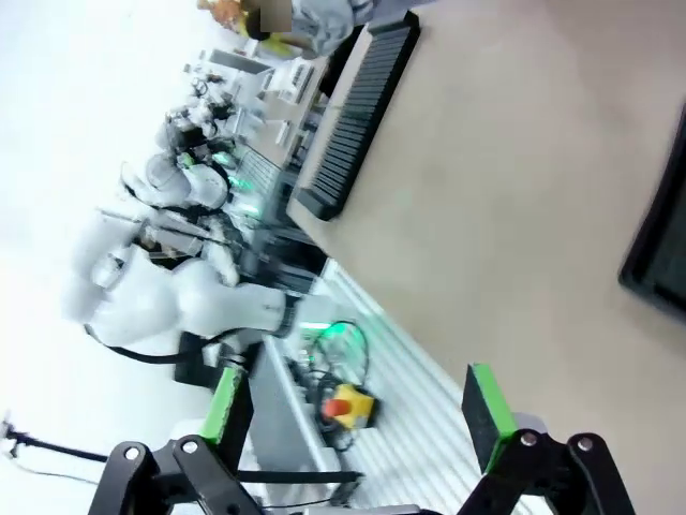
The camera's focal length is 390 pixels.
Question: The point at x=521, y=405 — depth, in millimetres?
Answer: Somewhere near 350 mm.

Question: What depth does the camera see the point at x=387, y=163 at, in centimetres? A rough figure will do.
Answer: 69 cm.

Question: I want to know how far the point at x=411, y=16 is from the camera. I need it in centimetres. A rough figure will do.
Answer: Its depth is about 67 cm.

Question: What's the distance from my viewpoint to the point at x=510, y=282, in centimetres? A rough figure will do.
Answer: Looks like 40 cm.

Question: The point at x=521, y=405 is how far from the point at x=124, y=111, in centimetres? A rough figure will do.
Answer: About 501 cm apart.

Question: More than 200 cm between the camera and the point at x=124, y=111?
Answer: Yes.

